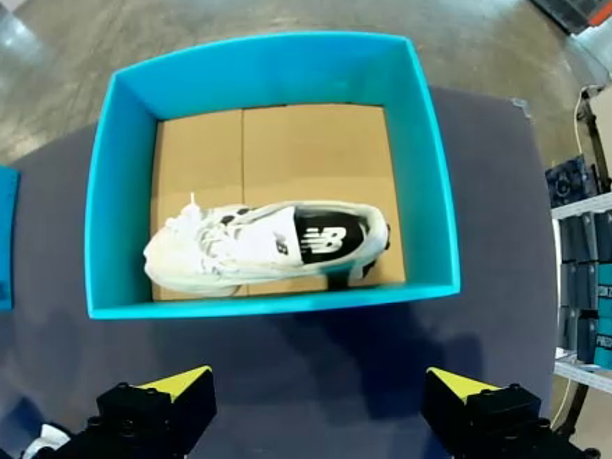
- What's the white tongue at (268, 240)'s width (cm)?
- 4.4 cm.
